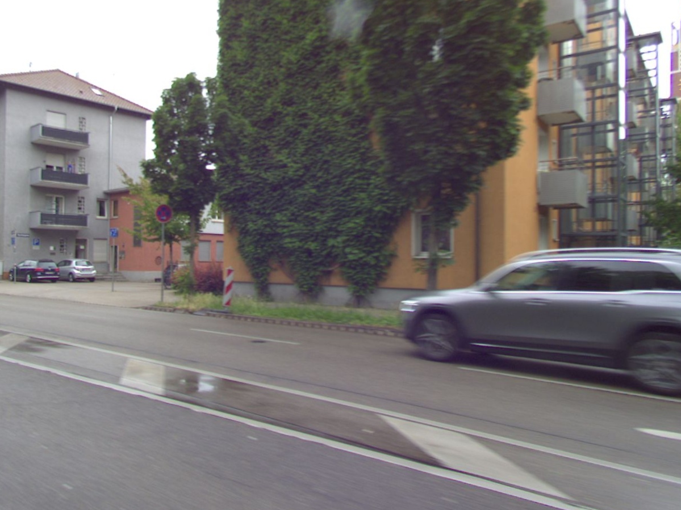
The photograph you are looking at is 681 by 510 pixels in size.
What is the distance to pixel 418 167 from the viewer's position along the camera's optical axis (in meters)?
12.8

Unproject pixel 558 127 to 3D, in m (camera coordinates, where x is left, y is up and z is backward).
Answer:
(-7.36, 4.27, -20.57)

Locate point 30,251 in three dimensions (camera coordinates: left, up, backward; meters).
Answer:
(21.47, 0.21, -36.80)

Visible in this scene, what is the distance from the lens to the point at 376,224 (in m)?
17.7

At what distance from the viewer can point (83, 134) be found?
40.2 m

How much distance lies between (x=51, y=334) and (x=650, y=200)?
33.5 m

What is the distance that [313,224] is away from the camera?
18807mm

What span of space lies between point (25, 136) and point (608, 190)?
35.1m

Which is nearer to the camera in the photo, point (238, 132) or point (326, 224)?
point (238, 132)

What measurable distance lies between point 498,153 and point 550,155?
28.1ft

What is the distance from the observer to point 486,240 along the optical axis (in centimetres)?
1626

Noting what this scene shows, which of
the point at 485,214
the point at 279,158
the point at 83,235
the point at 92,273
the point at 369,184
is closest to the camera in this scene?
the point at 485,214

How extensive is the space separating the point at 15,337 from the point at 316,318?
701cm

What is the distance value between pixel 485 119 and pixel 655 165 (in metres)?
26.9

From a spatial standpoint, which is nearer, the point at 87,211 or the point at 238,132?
the point at 238,132

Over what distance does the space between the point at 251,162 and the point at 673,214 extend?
887 inches

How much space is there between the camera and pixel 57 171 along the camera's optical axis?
1519 inches

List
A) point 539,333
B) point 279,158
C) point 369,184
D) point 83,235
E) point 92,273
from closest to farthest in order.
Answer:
point 539,333 → point 369,184 → point 279,158 → point 92,273 → point 83,235

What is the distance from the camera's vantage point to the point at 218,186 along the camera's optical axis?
17286mm

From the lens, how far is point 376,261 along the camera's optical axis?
17745 mm

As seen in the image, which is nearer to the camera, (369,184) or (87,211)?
(369,184)

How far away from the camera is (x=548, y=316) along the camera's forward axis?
7.77m

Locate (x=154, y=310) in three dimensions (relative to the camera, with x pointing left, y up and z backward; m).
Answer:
(5.96, -1.73, -17.60)
